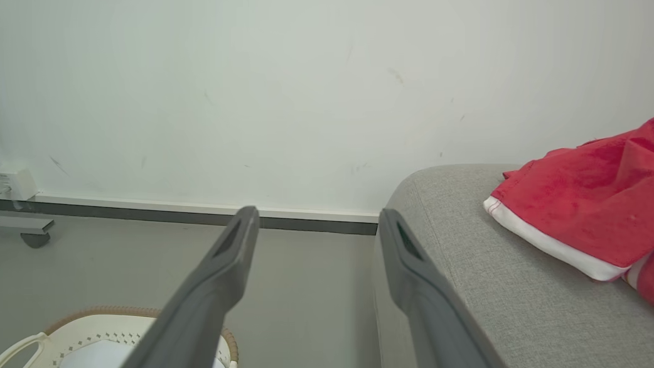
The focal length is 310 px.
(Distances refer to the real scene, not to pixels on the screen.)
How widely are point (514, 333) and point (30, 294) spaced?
0.927 metres

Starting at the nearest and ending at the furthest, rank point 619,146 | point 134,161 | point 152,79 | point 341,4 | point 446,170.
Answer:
point 619,146 → point 446,170 → point 341,4 → point 152,79 → point 134,161

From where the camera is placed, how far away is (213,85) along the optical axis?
27.50 inches

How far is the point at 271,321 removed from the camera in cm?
61.7

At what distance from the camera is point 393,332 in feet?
1.195

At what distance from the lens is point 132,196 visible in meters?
0.859

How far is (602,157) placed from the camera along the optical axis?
0.272 metres

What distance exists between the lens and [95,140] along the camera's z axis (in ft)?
2.568

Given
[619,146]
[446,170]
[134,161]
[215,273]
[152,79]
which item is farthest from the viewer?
[134,161]

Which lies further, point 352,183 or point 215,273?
point 352,183

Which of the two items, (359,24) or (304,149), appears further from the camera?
(304,149)

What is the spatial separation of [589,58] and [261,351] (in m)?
0.872

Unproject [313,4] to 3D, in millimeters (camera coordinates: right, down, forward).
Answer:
(-27, -354, 612)

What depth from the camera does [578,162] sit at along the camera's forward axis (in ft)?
0.929

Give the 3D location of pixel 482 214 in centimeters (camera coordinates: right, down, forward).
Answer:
(18.2, 3.6, 36.0)

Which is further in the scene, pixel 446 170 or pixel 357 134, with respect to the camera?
pixel 357 134

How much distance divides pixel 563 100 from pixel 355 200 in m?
0.516

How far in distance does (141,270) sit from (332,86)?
2.062 feet

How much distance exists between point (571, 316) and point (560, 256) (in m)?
0.049

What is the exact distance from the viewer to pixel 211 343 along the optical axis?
7.0 cm

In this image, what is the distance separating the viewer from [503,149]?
2.374ft

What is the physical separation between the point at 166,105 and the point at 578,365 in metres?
0.828

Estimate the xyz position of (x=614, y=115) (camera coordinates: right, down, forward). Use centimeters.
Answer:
(63.4, -15.3, 66.4)
